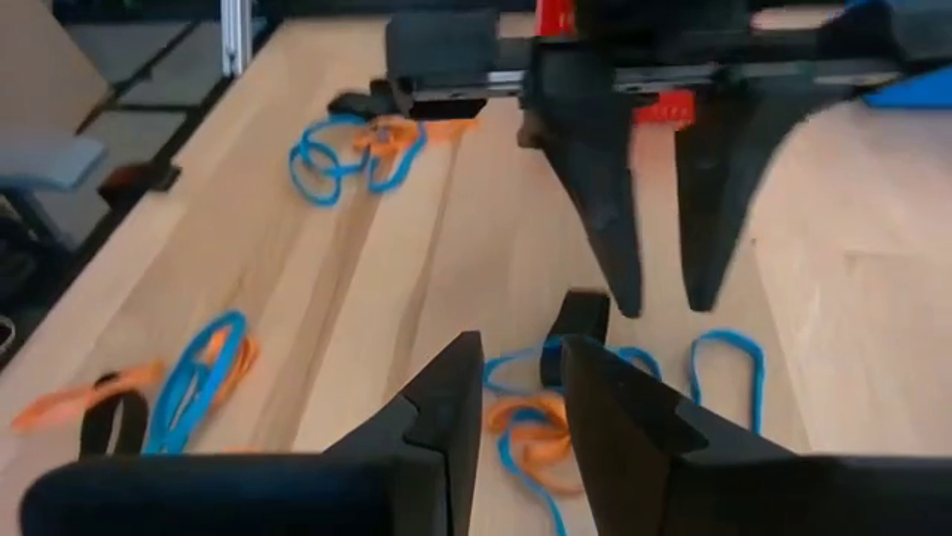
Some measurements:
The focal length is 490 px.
### How much higher or lower than the tool line is the red basket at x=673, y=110, as seen by the wrist camera in centimetres?
up by 4.1

### Forward distance along the gripper's pointing direction, fingertips to the red basket in centimetres? Digits only.
27.7

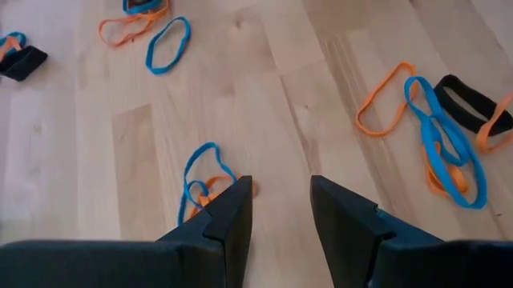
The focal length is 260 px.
### Forward distance along the gripper's pointing direction, fingertips to the orange strip at x=482, y=138 in centimetres? Digits only.
8.2

